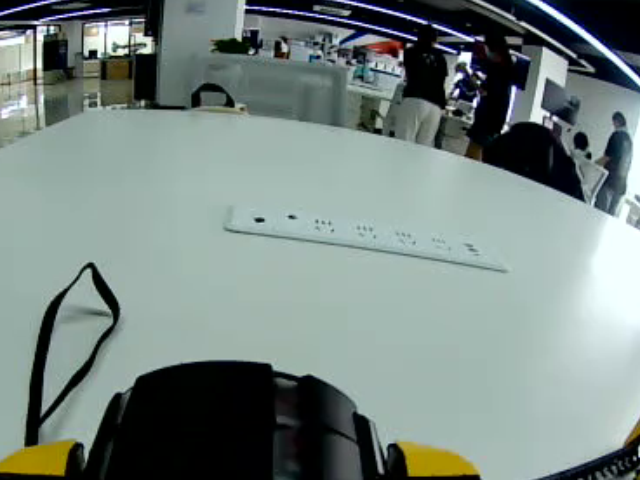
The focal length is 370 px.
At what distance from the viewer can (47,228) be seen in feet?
0.851

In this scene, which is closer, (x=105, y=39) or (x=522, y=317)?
(x=522, y=317)

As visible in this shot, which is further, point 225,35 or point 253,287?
point 225,35

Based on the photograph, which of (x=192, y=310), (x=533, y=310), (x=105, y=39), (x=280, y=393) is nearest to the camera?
(x=280, y=393)

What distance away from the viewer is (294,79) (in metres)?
0.941

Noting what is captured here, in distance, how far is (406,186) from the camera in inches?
21.25

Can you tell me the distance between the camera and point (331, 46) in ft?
18.371

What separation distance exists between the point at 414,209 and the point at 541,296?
0.192 metres

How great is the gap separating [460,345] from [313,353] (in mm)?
109

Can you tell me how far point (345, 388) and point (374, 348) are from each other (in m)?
0.040

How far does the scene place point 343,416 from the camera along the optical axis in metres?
0.085

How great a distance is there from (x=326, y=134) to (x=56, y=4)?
6549 millimetres

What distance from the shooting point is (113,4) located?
4384mm

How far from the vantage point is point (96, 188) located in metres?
0.345

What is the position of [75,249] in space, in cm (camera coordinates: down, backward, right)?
(0.4, -24.1, -18.9)

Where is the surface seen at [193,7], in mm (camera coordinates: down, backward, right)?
(-3448, -4348, -1628)

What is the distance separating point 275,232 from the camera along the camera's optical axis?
322 mm

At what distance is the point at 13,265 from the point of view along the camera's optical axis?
206mm

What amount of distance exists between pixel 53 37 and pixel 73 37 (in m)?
0.389

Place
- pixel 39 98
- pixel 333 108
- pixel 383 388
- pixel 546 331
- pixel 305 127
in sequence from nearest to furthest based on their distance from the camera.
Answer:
1. pixel 383 388
2. pixel 546 331
3. pixel 305 127
4. pixel 333 108
5. pixel 39 98

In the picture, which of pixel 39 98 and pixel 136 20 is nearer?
pixel 39 98

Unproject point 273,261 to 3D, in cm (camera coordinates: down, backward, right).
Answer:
(1.7, -28.0, -3.5)

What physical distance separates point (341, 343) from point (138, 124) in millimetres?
642
